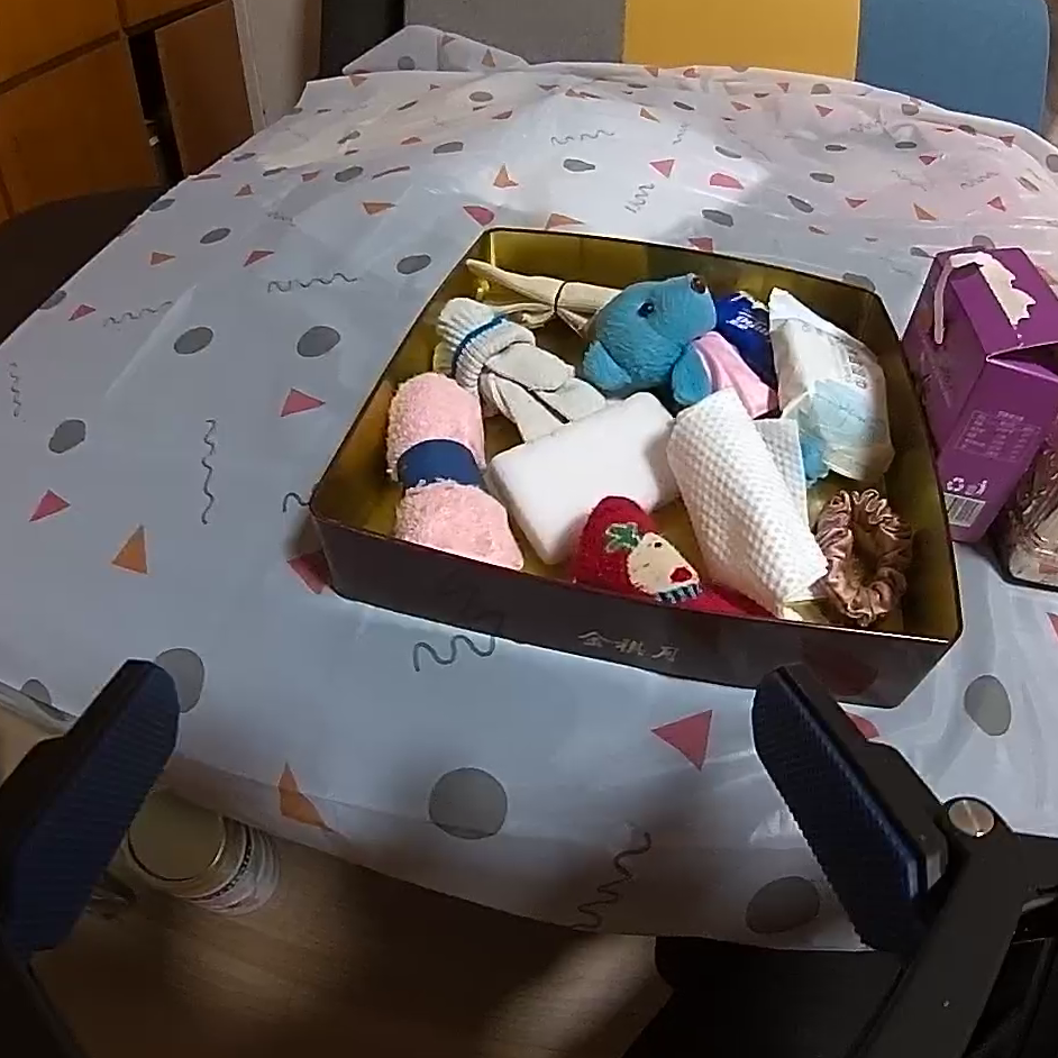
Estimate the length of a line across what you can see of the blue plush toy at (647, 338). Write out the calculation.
Real size ≈ 6.0 cm
Edges: (644, 389), (652, 281)
Size in the image = √((652 − 644)² + (389 − 281)²) = 108 px
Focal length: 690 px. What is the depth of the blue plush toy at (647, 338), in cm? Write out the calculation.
Depth = focal length × real size ÷ size in the image = 690 × 6.0 ÷ 108 = 38.3 cm
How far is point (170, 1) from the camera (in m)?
1.08
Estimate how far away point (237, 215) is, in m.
0.64
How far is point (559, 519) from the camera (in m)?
0.31
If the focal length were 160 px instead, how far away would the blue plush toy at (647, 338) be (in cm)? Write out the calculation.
Depth = focal length × real size ÷ size in the image = 160 × 6.0 ÷ 108 = 8.9 cm
